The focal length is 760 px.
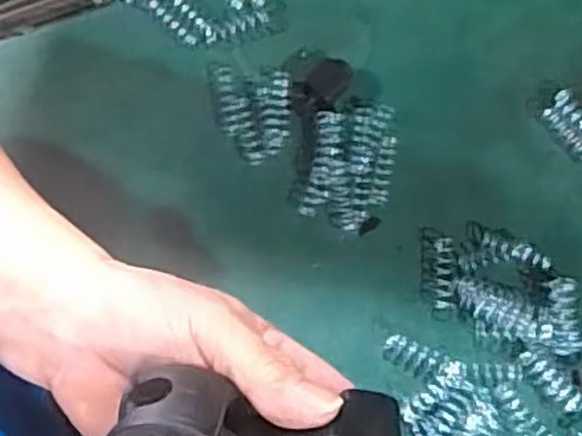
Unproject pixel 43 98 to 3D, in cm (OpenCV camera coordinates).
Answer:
(-14.3, -6.9, 43.5)

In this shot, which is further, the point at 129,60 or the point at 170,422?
the point at 129,60

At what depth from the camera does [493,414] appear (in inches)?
15.43

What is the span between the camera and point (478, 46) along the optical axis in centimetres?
45.5

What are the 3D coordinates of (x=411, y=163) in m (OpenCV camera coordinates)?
(0.067, -0.030, 0.432)

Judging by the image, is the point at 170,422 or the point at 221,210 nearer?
the point at 170,422

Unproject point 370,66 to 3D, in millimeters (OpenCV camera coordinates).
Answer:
(45, -87, 447)

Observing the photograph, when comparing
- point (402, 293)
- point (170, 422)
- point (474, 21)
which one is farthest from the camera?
point (474, 21)

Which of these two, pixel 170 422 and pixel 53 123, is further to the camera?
pixel 53 123

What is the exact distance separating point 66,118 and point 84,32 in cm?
5.4

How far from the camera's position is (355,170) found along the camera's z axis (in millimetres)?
425

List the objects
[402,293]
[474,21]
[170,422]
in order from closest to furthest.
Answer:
[170,422] < [402,293] < [474,21]

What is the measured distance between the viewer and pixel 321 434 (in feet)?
0.824

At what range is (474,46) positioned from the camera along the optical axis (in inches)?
17.92

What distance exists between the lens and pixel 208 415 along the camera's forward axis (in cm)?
24.8

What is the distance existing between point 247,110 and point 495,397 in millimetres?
206

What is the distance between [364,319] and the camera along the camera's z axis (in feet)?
1.344

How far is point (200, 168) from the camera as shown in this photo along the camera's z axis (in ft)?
1.400

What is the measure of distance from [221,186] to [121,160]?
5.9cm

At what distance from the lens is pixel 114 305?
0.282 metres

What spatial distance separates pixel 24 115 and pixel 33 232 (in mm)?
150

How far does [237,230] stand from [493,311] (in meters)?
0.144

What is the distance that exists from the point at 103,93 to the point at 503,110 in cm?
23.0
